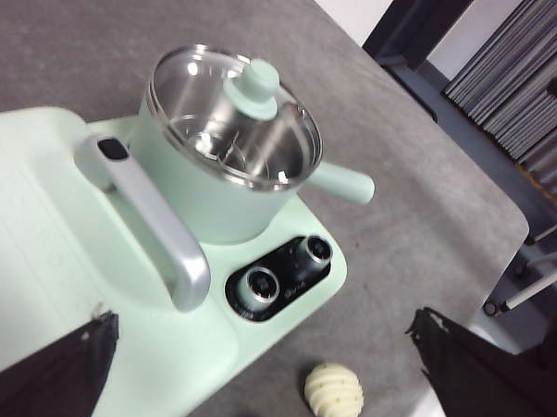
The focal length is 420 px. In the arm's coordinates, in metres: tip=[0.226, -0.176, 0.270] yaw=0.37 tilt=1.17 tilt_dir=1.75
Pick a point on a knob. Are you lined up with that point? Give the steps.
Knob: at (257, 288)
Spot straight below the gripper: below the picture
Error right in the picture ≈ 0.062 m
Error up in the picture ≈ 0.139 m
Picture right, in the arm's axes = (cos(yaw), sin(yaw)) = (cos(0.37), sin(0.37)) = (0.932, 0.362)
Picture up, in the arm's axes = (-sin(yaw), cos(yaw)) = (-0.362, 0.932)
Move = error right · picture right + error up · picture up = 0.062 · (0.932, 0.362) + 0.139 · (-0.362, 0.932) = (0.007, 0.152) m
New position = tip + move = (0.226, -0.176) + (0.007, 0.152) = (0.233, -0.024) m
Distance to move = √(0.007² + 0.152²) = 0.152 m
Lined up (within 0.02 m)? 0.152 ≥ 0.02, so no
